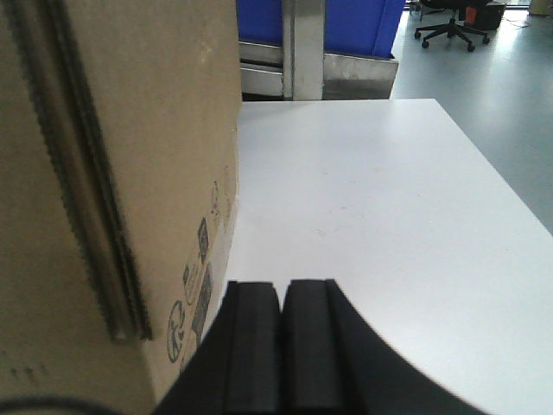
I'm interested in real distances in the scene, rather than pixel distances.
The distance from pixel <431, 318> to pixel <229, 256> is 168 mm.
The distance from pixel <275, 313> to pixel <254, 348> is 14 mm.
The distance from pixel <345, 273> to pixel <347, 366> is 287 mm.
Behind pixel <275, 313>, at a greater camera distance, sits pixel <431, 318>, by 219 mm.
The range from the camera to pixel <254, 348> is 81 mm.
